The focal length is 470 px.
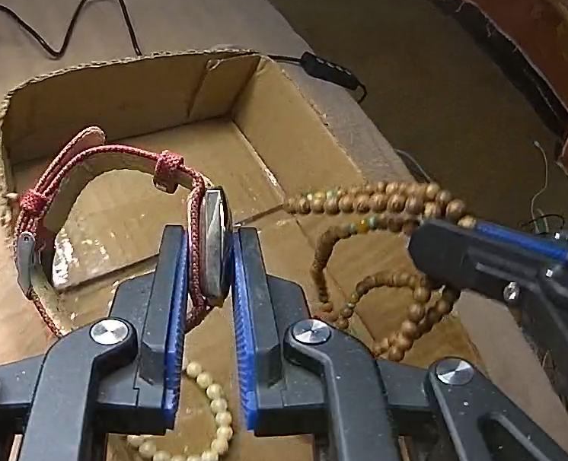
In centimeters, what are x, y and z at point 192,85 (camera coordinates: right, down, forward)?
(-5.4, -8.6, 26.8)

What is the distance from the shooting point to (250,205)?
0.288m

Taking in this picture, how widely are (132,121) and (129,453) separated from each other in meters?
0.185

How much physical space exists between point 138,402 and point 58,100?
190 mm

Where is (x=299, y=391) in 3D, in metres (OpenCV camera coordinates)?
(0.003, 0.028, 0.078)

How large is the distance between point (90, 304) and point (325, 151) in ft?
0.506

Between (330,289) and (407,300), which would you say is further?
(330,289)

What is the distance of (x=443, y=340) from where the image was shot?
0.247 metres

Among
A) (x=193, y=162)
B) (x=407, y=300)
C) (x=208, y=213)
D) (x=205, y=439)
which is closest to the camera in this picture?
(x=208, y=213)

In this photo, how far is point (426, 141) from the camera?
0.999m

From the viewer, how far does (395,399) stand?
0.077 metres

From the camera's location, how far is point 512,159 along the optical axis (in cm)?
112.7

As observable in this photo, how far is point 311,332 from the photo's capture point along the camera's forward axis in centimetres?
8.6

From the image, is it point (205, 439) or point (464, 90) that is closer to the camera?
point (205, 439)

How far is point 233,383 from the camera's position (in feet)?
0.768

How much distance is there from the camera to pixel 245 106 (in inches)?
11.85

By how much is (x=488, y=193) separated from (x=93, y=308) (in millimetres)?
972

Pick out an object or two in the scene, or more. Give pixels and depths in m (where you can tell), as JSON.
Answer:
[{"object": "red woven strap", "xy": [84, 167], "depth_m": 0.119}, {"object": "cream bead bracelet", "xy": [198, 433]}, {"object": "watch", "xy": [215, 243], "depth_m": 0.112}, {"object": "open cardboard box", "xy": [266, 106], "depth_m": 0.289}]
